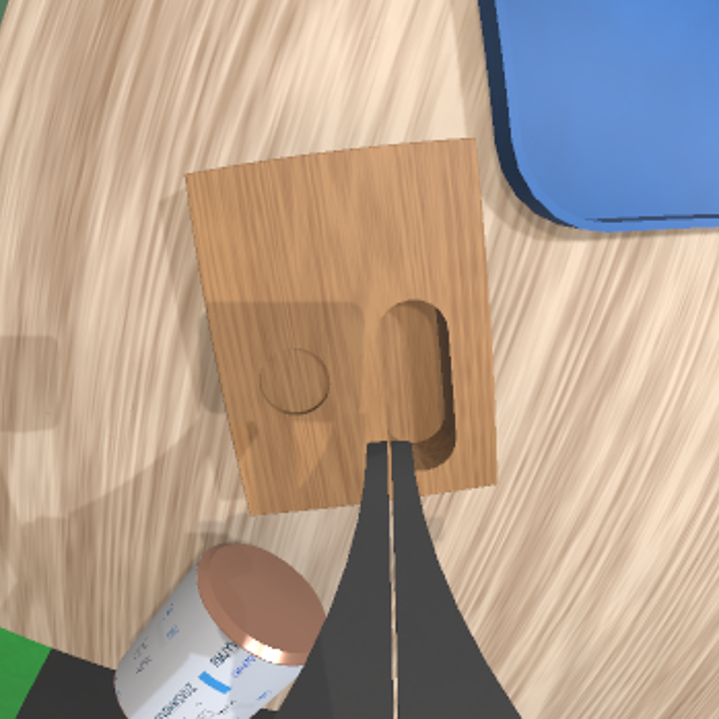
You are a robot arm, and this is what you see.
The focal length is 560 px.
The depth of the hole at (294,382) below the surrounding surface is 3 mm.
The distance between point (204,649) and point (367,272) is 175 mm.
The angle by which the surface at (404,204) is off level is 0°.
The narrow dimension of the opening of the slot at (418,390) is 28 mm.
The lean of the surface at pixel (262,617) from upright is 0°.
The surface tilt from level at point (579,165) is 0°.
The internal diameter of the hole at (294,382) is 28 mm.
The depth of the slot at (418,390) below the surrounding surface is 28 mm.
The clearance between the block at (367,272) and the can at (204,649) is 34 mm.
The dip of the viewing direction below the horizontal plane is 73°.
